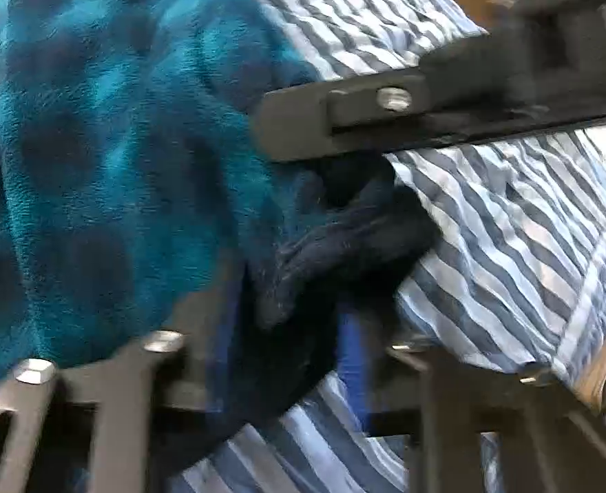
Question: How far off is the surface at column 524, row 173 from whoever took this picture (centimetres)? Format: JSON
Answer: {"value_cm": 27.8}

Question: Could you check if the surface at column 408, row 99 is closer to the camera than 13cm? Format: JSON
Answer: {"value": true}

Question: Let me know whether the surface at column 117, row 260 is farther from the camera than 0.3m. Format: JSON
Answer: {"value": false}

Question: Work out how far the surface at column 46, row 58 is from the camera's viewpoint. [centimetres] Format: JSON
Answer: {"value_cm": 15.9}

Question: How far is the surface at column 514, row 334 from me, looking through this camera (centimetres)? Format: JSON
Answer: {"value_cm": 21.2}

